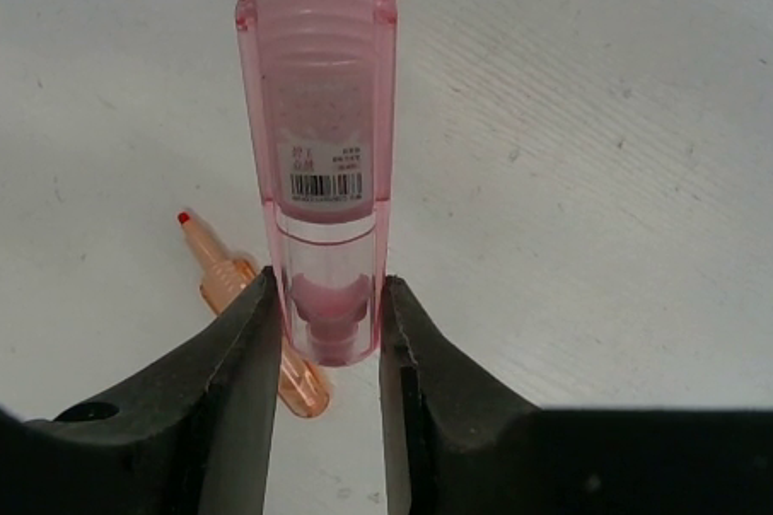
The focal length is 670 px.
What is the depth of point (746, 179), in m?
0.293
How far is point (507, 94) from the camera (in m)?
0.304
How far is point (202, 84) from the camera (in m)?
0.322
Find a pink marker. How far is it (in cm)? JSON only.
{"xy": [316, 21], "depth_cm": 10.7}
